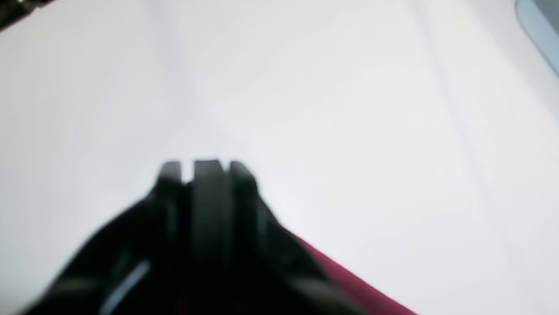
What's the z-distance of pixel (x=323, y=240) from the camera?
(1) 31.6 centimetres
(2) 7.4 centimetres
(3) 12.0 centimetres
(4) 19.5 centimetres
1
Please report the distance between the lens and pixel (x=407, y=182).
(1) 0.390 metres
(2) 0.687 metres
1
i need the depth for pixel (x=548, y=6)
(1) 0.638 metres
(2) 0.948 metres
1
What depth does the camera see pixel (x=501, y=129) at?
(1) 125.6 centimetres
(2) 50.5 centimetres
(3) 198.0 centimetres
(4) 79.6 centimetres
2
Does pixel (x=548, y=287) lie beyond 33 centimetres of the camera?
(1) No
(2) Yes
2
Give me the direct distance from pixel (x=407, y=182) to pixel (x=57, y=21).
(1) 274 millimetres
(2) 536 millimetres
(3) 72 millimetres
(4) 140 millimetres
1
